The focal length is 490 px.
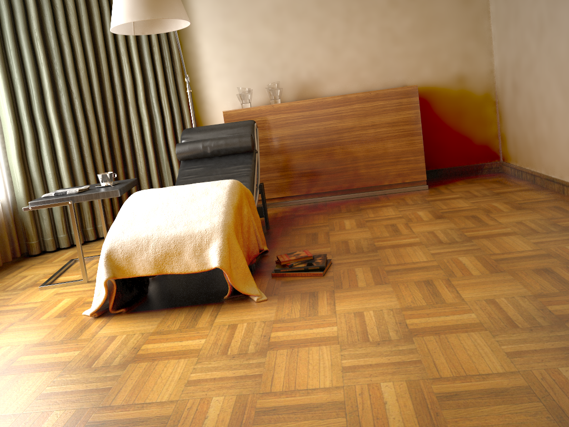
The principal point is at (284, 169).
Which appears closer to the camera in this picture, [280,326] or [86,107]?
[280,326]

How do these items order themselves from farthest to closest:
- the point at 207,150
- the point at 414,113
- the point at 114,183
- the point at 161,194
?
the point at 414,113
the point at 207,150
the point at 114,183
the point at 161,194

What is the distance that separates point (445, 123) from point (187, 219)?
3053 mm

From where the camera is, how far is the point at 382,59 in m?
4.54

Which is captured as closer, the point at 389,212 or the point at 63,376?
the point at 63,376

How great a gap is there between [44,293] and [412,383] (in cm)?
219

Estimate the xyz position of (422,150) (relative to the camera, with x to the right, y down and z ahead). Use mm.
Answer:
(1178, -161, 4186)

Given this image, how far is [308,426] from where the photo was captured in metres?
1.33

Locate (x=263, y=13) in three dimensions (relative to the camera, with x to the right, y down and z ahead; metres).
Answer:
(-0.19, -1.44, 4.55)

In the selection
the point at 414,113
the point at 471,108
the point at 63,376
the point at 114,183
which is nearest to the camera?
the point at 63,376

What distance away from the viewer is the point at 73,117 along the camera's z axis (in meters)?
3.90

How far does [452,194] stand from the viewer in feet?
12.8

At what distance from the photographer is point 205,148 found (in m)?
3.53

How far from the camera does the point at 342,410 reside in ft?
4.55

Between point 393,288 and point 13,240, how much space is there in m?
2.82

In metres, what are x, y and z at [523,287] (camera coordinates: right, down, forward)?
(0.99, 0.49, 2.03)

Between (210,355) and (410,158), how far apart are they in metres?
2.86

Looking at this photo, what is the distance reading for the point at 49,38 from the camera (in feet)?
12.2

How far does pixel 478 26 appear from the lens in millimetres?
4438

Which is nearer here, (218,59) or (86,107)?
(86,107)

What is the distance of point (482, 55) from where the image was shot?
447 centimetres

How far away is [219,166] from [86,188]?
0.92 metres

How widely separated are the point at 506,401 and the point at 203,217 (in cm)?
146
